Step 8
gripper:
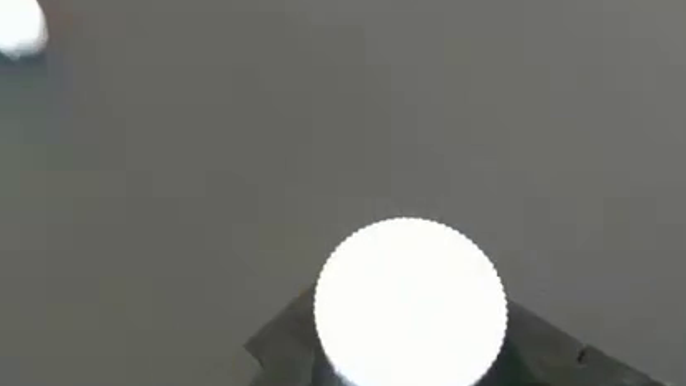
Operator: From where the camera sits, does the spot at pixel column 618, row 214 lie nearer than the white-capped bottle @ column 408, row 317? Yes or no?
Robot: no
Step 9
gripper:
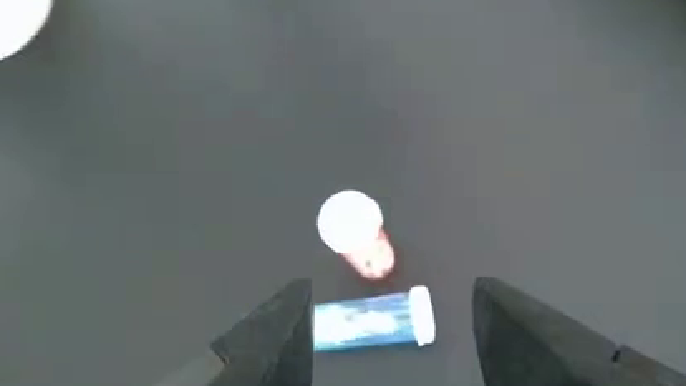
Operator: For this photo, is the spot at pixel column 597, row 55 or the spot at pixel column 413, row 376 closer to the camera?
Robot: For the spot at pixel column 597, row 55 versus the spot at pixel column 413, row 376, closer to the camera is the spot at pixel column 413, row 376.
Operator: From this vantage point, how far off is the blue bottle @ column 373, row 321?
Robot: The range from the camera to the blue bottle @ column 373, row 321 is 26.5 centimeters.
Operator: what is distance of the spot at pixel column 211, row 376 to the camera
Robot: From the lens, the spot at pixel column 211, row 376 is about 6.4 centimeters away.
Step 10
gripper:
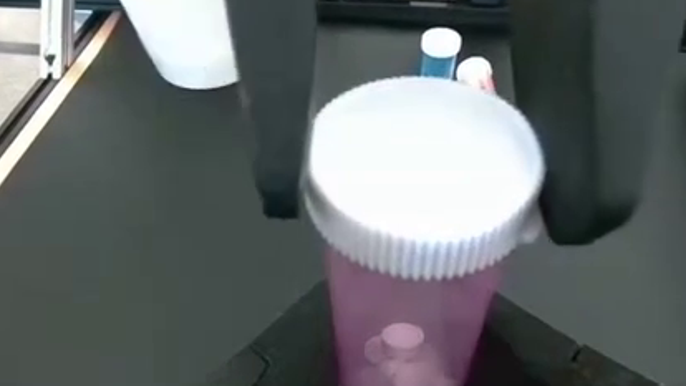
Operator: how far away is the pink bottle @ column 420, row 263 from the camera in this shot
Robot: The photo places the pink bottle @ column 420, row 263 at a depth of 5.7 centimeters.
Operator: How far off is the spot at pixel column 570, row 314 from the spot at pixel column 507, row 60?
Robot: The segment joining the spot at pixel column 507, row 60 and the spot at pixel column 570, row 314 has a length of 24.0 centimeters.
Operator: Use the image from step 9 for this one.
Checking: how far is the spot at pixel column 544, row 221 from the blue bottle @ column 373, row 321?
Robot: The straight-line distance between the spot at pixel column 544, row 221 and the blue bottle @ column 373, row 321 is 10.1 centimeters.
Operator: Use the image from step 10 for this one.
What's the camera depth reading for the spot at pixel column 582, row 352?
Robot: The spot at pixel column 582, row 352 lies at roughly 7.1 centimeters from the camera.
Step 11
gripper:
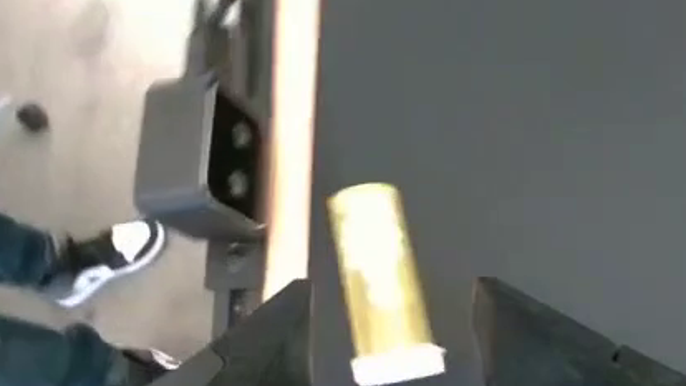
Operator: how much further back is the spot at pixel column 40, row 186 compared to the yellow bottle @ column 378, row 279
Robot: The offset in depth of the spot at pixel column 40, row 186 relative to the yellow bottle @ column 378, row 279 is 106.4 centimeters.
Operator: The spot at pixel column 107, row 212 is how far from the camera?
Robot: The spot at pixel column 107, row 212 has a depth from the camera of 115.7 centimeters.
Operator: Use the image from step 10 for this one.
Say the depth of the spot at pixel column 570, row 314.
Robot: The spot at pixel column 570, row 314 lies at roughly 29.9 centimeters from the camera.
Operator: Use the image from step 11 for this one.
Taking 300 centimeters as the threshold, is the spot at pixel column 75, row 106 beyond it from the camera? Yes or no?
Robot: no
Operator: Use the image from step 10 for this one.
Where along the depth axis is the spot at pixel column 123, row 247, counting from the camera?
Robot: The distance from the camera to the spot at pixel column 123, row 247 is 33.7 centimeters.
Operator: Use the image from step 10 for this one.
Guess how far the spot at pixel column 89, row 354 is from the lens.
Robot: The distance between the lens and the spot at pixel column 89, row 354 is 29.0 centimeters.
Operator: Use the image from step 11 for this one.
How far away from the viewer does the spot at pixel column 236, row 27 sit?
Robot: The z-distance from the camera to the spot at pixel column 236, row 27 is 23.1 centimeters.
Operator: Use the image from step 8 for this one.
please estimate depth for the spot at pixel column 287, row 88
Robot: Relative to the camera, the spot at pixel column 287, row 88 sits at a depth of 18.1 centimeters.
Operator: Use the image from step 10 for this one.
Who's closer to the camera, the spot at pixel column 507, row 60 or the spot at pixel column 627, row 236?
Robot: The nearer to the camera, of the spot at pixel column 507, row 60 and the spot at pixel column 627, row 236, is the spot at pixel column 627, row 236.
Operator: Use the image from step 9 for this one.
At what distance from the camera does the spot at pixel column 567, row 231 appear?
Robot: The distance from the camera to the spot at pixel column 567, row 231 is 26.8 centimeters.
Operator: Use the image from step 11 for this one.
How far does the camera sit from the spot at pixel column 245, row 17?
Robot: From where the picture was taken, the spot at pixel column 245, row 17 is about 23.7 centimeters away.
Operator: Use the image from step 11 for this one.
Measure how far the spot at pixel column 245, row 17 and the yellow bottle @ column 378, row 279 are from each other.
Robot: As the crow flies, the spot at pixel column 245, row 17 to the yellow bottle @ column 378, row 279 is 13.8 centimeters.
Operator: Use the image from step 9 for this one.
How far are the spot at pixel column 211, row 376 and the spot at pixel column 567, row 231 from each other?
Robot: The distance separating the spot at pixel column 211, row 376 and the spot at pixel column 567, row 231 is roughly 24.1 centimeters.
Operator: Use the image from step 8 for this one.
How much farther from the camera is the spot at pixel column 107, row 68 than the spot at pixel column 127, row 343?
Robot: The offset in depth of the spot at pixel column 107, row 68 relative to the spot at pixel column 127, row 343 is 4.8 centimeters.
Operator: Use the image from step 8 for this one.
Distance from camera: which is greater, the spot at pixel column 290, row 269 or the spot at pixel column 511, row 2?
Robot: Comparing how far the spot at pixel column 290, row 269 and the spot at pixel column 511, row 2 are from the camera, the farther is the spot at pixel column 511, row 2.
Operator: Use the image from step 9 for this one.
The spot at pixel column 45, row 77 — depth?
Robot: The estimated depth of the spot at pixel column 45, row 77 from the camera is 41.1 centimeters.
